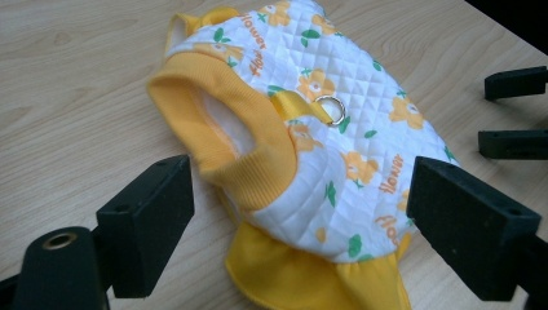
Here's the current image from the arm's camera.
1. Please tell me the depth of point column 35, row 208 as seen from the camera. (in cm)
approximately 15.1 cm
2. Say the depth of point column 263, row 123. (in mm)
approximately 149 mm
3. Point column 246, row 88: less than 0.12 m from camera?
nope
